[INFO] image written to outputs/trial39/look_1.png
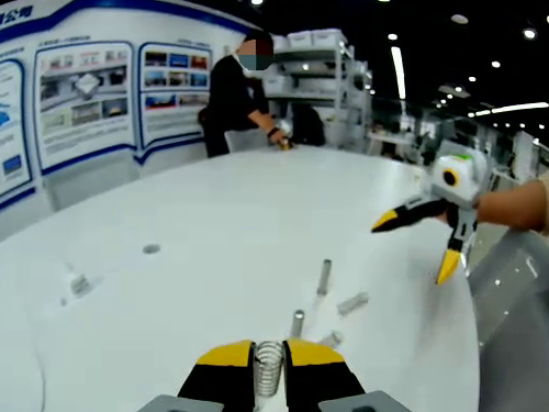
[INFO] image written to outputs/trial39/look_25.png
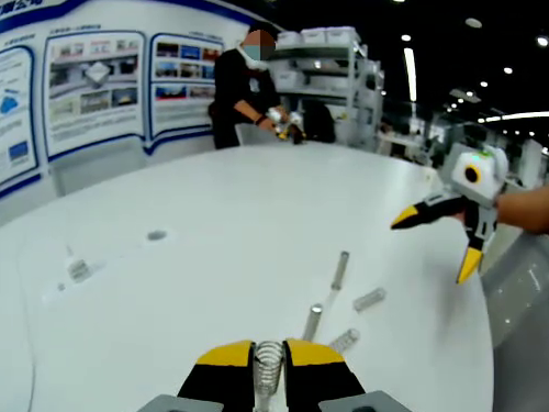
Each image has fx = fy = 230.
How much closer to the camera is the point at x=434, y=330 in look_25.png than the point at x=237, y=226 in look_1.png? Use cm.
28.9 centimeters

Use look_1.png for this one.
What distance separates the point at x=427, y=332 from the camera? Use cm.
about 23.8 centimeters

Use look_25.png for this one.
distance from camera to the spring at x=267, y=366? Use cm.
about 10.2 centimeters

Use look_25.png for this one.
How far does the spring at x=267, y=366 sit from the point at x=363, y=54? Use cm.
about 296.5 centimeters

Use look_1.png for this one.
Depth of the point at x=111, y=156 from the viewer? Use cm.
about 79.5 centimeters

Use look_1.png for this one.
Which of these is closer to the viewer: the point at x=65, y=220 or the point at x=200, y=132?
the point at x=65, y=220

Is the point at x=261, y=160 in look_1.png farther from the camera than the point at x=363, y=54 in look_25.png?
no

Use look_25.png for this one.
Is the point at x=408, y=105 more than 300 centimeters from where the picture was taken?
yes

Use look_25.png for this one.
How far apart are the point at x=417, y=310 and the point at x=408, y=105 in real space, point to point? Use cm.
about 607.4 centimeters

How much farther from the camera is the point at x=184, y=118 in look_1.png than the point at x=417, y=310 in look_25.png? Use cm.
199.1 centimeters

